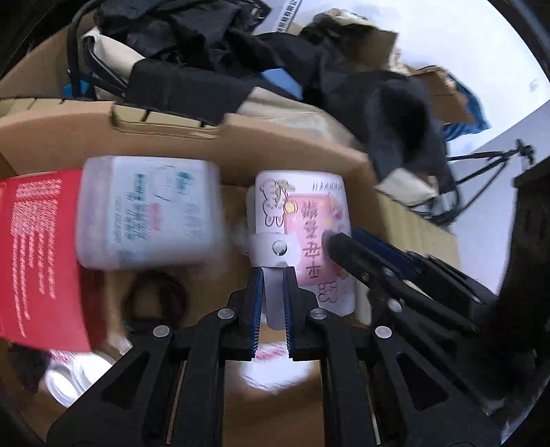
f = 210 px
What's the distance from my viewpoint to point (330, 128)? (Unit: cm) Somewhere near 24.6 centimetres.
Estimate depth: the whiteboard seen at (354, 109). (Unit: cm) I can't tell, because I don't see any whiteboard.
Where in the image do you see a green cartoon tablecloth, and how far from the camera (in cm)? I don't see a green cartoon tablecloth.
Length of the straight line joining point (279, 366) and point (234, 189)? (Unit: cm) Approximately 14.6 centimetres.
